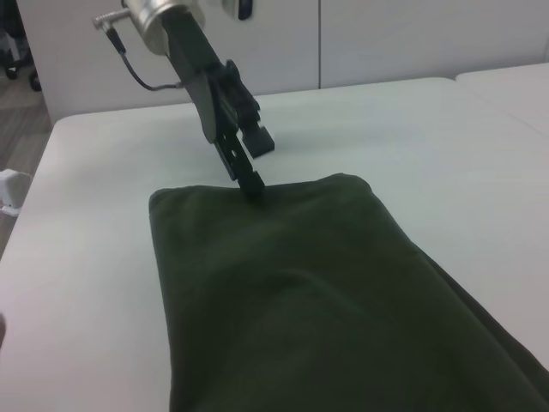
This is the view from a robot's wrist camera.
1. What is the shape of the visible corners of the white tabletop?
The visible corners of the tabletop are rounded.
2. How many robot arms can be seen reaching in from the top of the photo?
One robot arm
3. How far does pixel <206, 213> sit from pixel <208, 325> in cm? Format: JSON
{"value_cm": 14.7}
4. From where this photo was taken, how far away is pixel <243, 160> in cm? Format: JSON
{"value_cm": 51.6}
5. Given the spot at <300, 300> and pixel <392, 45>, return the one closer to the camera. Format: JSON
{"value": "spot at <300, 300>"}
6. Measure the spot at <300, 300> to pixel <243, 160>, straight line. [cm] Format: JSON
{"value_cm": 18.3}
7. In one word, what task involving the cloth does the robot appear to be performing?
Folding
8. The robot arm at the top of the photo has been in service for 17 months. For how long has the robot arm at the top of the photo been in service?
17 months
